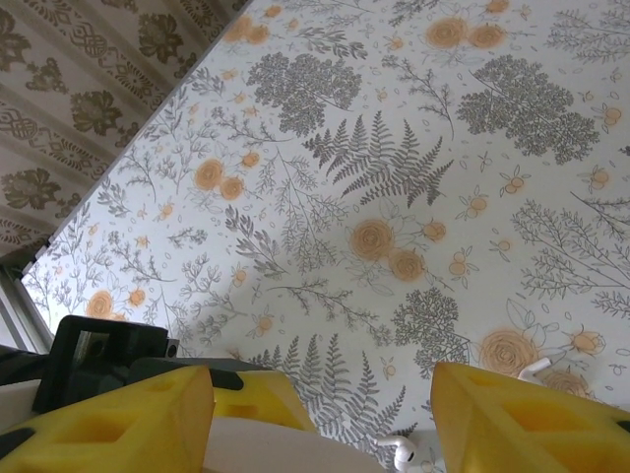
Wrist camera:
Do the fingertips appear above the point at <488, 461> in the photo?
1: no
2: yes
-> 2: yes
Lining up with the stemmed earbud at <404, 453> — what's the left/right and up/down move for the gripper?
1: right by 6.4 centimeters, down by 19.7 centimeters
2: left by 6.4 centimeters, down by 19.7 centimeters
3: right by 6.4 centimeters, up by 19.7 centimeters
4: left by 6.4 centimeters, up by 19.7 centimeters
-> 1: right by 6.4 centimeters, down by 19.7 centimeters
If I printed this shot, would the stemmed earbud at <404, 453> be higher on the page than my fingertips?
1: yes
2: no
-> 2: no
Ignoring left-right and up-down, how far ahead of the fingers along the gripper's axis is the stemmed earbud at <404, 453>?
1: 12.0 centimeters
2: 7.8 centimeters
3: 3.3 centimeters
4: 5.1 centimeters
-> 1: 12.0 centimeters
